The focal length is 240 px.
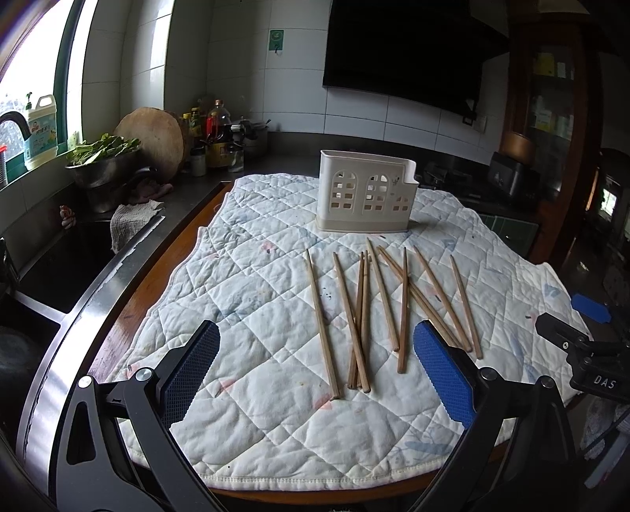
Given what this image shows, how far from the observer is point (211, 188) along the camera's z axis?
0.692 m

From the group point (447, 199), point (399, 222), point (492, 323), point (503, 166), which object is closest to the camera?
point (492, 323)

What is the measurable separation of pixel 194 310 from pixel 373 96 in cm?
127.8

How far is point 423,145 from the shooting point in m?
1.205

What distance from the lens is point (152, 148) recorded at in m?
0.621

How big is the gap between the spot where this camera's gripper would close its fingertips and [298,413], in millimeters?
116

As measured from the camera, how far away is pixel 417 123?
113.3cm

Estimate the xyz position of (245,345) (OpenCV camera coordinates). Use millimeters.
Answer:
(-76, 96, 235)

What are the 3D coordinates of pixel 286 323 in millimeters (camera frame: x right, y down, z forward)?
(-36, 79, 266)

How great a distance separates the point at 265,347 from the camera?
0.238m

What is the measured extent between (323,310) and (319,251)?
0.129m

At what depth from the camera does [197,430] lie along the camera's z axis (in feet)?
0.491

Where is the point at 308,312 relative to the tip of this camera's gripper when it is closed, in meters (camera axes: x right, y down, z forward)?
(-0.011, 0.034, 0.154)

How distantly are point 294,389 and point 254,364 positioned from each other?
0.048m

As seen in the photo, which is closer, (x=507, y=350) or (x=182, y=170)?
(x=507, y=350)

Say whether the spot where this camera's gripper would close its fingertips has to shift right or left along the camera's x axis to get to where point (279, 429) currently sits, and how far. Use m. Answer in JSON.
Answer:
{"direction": "left", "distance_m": 0.032}

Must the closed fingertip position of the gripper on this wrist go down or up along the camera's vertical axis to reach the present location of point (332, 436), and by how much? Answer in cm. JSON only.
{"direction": "down", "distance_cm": 11.7}

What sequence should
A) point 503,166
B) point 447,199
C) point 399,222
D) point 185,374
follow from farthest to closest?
point 503,166 > point 447,199 > point 399,222 > point 185,374

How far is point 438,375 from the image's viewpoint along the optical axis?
7.9 cm

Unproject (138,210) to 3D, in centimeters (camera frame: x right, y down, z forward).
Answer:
(-50.3, -12.4, 54.0)

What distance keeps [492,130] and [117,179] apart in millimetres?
1914

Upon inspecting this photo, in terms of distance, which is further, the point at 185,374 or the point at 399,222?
the point at 399,222

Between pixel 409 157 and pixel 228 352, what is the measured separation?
133.4cm

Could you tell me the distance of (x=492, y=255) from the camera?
1.439ft

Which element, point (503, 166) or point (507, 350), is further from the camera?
point (503, 166)

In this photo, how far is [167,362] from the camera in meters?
0.070

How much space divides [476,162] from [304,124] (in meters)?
1.101
